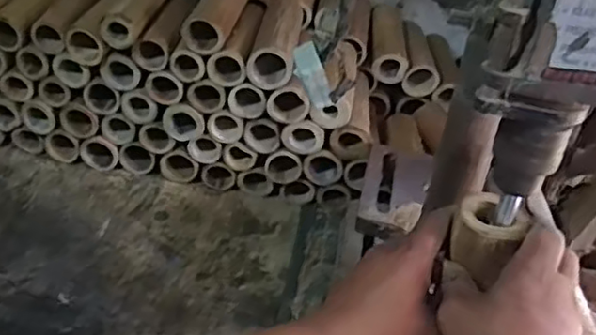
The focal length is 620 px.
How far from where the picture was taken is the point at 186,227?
842 millimetres

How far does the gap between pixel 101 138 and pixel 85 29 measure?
0.594 feet

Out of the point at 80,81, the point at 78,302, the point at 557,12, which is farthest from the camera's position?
the point at 80,81

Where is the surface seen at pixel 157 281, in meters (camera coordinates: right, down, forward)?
(-0.175, 0.139, 0.760)

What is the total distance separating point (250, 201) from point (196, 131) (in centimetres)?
13.6

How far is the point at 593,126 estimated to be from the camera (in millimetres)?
929

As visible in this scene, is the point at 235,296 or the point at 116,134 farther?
the point at 116,134

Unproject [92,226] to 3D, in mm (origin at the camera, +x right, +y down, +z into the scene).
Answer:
(-280, 80, 822)

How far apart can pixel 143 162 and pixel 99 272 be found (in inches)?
8.05

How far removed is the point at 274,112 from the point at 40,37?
13.07 inches

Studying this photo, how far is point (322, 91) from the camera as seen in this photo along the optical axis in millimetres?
545

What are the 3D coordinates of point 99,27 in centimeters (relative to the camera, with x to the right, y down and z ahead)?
(-25.8, -18.0, 75.8)

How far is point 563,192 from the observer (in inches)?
39.78

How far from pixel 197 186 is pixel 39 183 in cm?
23.1

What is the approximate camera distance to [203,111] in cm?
82.6

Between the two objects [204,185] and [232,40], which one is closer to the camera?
[232,40]

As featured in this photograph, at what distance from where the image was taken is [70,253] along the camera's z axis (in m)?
0.780

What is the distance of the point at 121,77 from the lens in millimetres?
818

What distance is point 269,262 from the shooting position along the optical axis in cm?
81.2

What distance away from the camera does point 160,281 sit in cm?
76.2

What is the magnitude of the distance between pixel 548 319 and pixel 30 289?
581 millimetres

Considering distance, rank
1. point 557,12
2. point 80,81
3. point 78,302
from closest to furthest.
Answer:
point 557,12
point 78,302
point 80,81
